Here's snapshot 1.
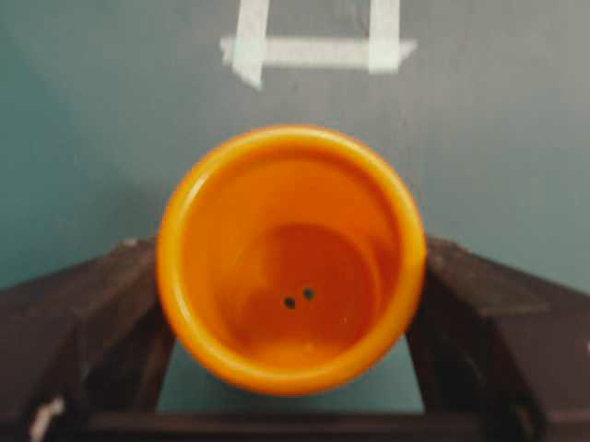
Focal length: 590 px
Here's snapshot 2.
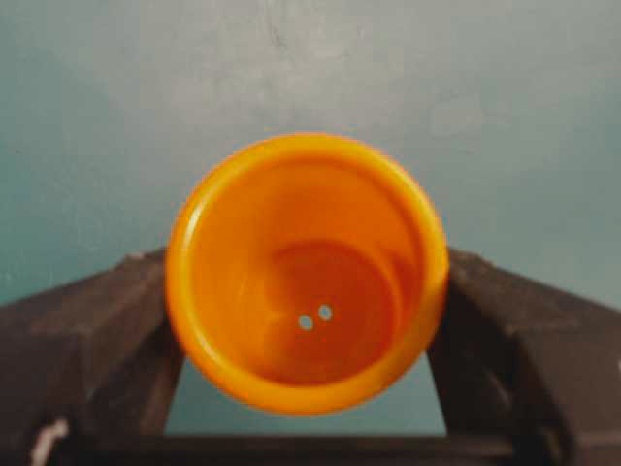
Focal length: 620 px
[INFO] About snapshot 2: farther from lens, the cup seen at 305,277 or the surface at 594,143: surface at 594,143
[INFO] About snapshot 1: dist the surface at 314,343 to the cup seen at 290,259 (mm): 23
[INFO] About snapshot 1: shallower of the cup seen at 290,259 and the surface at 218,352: surface at 218,352
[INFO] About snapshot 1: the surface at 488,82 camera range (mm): 203
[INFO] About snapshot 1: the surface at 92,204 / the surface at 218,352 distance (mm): 99
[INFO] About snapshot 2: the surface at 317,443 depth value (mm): 76
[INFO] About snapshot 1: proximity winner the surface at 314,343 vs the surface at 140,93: surface at 314,343
